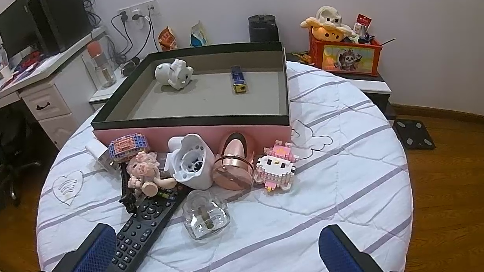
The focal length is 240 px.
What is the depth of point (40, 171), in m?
1.533
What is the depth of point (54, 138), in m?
1.164
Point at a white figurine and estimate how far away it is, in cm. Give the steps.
Location: (173, 72)
Opposite edges: (155, 68), (191, 78)
Size in pixels = sqrt((191 - 155)^2 + (78 - 68)^2) = 37 px
Actual size: about 7.1 cm
Distance from the camera = focal length * actual size / size in pixels = 240 * 7.1 / 37 = 46.1 cm
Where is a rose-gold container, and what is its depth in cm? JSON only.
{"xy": [232, 162], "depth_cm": 25.9}
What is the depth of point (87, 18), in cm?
106.3
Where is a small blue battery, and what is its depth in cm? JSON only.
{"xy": [238, 80], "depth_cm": 40.2}
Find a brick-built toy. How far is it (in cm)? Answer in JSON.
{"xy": [128, 146], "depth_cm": 28.4}
